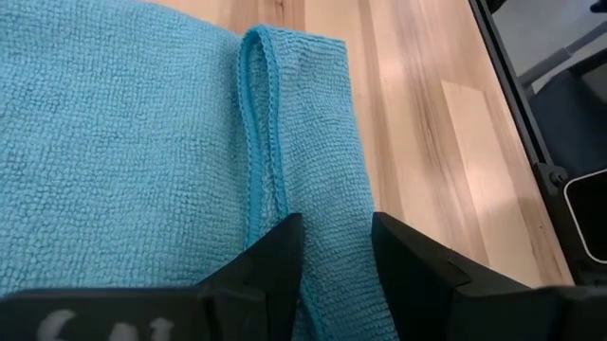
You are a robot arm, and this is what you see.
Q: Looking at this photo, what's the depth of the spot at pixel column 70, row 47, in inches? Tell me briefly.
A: The camera is separated from the spot at pixel column 70, row 47 by 4.0 in.
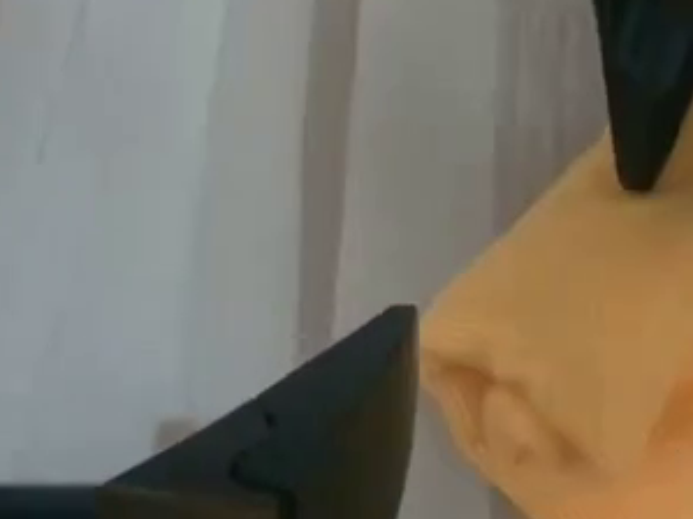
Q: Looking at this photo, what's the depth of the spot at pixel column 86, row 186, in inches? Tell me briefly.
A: The camera is separated from the spot at pixel column 86, row 186 by 9.3 in.
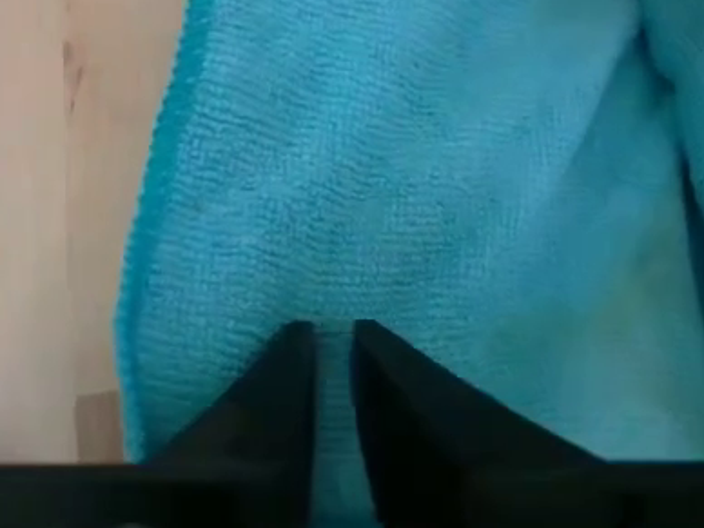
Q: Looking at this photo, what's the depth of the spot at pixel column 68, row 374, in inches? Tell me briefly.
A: The camera is separated from the spot at pixel column 68, row 374 by 3.7 in.
